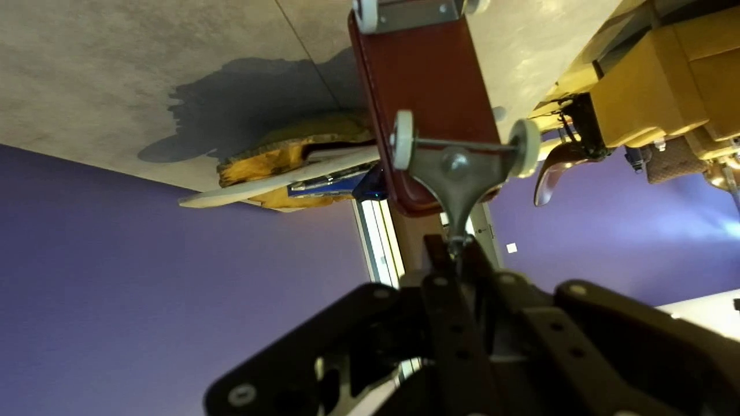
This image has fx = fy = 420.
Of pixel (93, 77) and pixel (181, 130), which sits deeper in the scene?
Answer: pixel (181, 130)
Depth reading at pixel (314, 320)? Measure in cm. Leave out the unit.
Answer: 10.7
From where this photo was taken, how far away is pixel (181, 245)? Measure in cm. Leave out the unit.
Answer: 49.3
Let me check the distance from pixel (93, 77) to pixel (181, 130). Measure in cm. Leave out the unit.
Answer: 10.0
